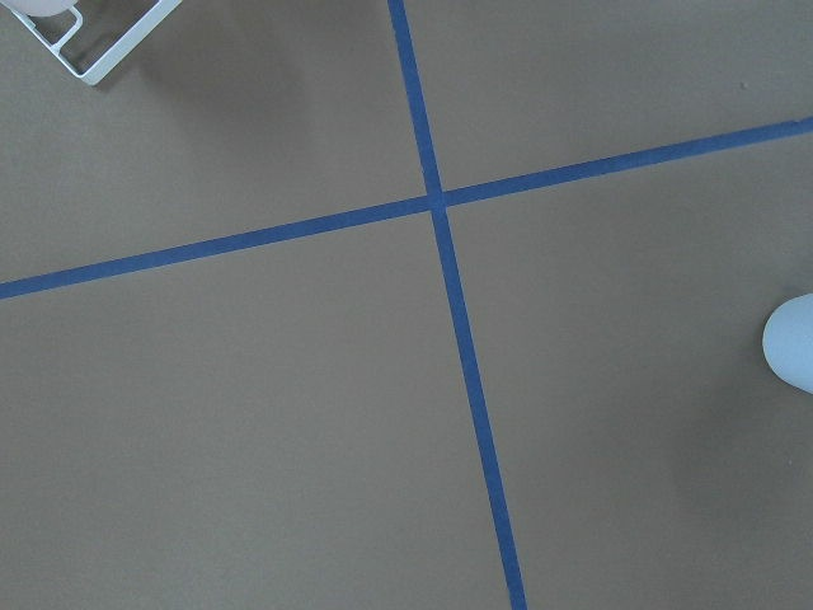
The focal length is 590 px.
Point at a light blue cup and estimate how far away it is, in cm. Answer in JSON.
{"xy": [789, 345], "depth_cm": 34.5}
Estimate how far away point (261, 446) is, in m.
0.380
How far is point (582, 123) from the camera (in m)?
0.375
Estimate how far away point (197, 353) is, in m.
0.381
